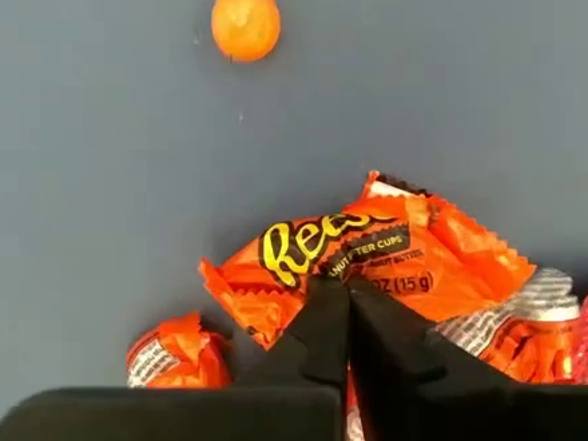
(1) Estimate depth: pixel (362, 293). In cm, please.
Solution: Approximately 9.0 cm.
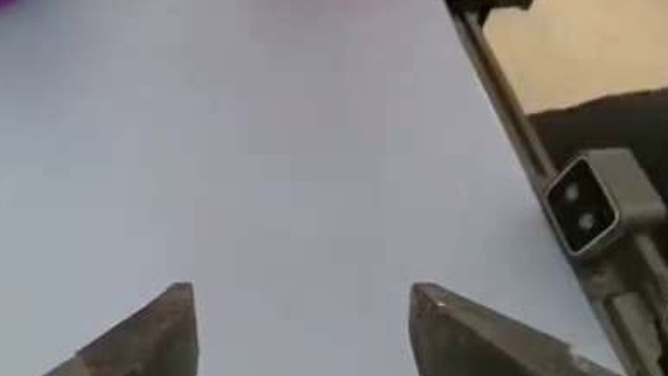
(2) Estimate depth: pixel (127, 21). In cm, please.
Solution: Approximately 41.0 cm.
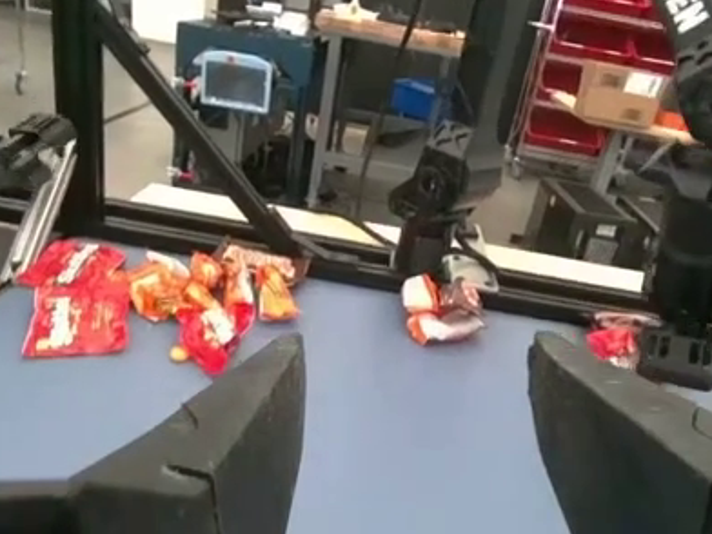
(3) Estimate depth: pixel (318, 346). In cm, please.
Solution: Approximately 50.4 cm.
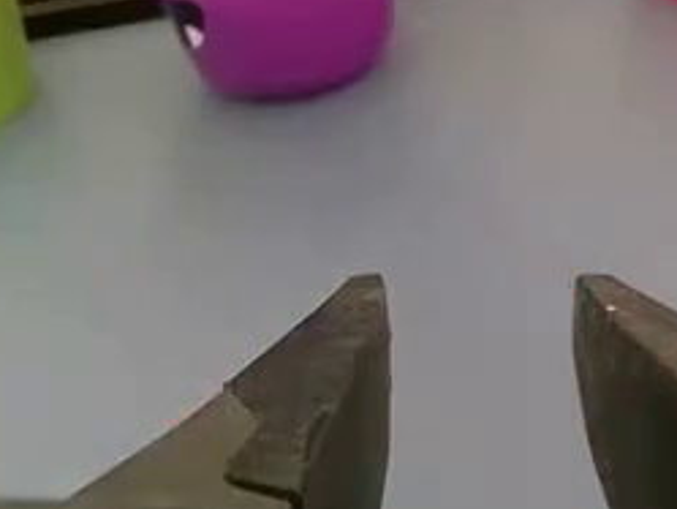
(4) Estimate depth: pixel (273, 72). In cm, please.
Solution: Approximately 45.0 cm.
